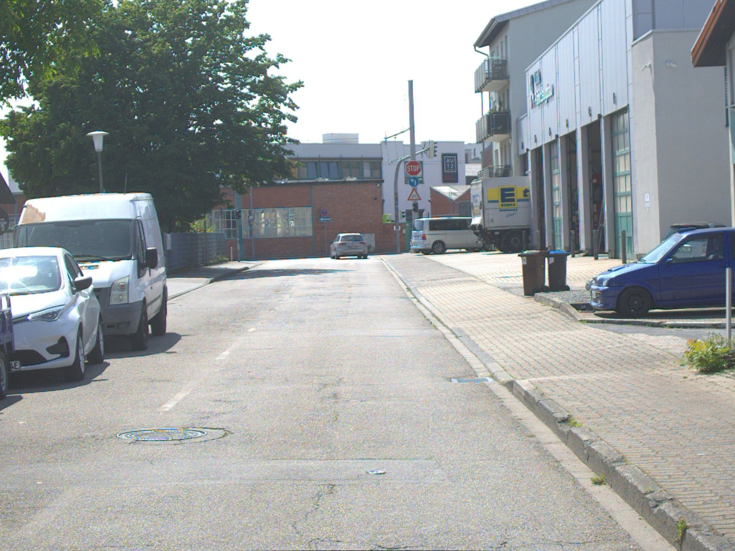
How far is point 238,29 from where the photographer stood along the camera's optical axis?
66224 mm

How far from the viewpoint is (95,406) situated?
49.4 feet

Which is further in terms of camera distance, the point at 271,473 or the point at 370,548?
the point at 271,473

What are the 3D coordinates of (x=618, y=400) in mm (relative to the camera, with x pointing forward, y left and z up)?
(13677, -2178, -1079)

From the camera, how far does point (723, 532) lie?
7380 millimetres

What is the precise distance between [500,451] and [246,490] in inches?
97.5

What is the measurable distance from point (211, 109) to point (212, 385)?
164 ft

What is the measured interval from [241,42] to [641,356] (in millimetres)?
53125

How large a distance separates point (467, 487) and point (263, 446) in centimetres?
250

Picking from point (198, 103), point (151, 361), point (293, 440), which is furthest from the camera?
point (198, 103)

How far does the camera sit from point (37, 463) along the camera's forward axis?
1113 cm

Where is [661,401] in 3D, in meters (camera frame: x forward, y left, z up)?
(13.41, -2.51, -1.07)

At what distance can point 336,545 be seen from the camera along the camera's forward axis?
26.1ft

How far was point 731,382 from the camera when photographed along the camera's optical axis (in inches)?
576

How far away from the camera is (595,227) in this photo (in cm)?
5882

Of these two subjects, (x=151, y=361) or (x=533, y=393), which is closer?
(x=533, y=393)

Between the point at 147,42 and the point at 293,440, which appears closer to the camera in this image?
the point at 293,440

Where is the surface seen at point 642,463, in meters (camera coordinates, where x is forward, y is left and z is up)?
(9.74, -1.70, -1.15)

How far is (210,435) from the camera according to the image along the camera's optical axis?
39.8ft

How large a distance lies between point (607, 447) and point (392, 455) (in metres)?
1.62

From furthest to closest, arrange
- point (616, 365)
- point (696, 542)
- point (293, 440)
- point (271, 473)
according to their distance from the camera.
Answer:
1. point (616, 365)
2. point (293, 440)
3. point (271, 473)
4. point (696, 542)

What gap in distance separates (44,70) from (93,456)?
21.1 metres

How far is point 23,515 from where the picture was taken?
29.2 ft
